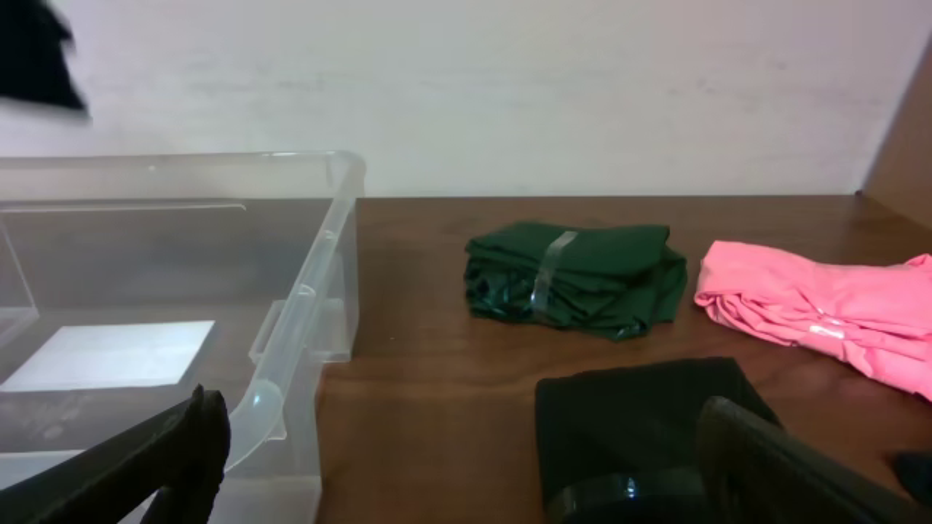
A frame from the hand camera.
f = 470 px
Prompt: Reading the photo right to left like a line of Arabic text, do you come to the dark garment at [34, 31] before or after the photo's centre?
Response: after

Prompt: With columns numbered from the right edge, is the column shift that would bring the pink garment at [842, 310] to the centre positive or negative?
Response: positive

